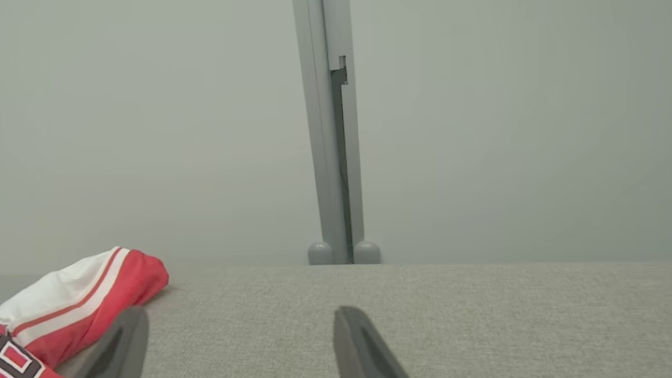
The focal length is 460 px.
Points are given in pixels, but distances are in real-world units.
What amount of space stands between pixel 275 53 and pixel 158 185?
0.280 metres

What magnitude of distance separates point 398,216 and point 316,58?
243 mm

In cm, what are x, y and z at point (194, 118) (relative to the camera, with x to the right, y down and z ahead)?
(-21.0, -10.8, 69.6)

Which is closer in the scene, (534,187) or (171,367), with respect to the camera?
(171,367)

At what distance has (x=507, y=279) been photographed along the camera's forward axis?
0.359 metres

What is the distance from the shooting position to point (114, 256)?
360 mm

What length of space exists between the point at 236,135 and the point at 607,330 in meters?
0.533

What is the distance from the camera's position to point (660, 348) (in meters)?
0.267

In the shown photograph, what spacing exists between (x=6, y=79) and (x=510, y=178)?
78.6cm

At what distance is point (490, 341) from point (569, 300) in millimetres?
75

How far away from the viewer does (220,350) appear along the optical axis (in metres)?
0.279

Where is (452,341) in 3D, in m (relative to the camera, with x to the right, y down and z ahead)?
(0.068, 0.089, 0.280)

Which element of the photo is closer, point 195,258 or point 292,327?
point 292,327

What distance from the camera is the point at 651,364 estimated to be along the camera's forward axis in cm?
25.5

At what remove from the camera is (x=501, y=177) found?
2.171 ft

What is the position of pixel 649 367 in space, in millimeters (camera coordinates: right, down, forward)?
(155, 90, 252)

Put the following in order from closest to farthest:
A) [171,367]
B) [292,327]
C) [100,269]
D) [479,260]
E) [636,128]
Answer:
1. [171,367]
2. [292,327]
3. [100,269]
4. [636,128]
5. [479,260]

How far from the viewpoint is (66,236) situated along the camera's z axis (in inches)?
31.56

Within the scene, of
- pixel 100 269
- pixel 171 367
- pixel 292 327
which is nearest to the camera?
pixel 171 367

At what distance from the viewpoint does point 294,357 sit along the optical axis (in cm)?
26.8

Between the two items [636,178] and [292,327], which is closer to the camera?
[292,327]

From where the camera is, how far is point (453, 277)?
371 mm

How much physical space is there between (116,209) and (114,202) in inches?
0.55
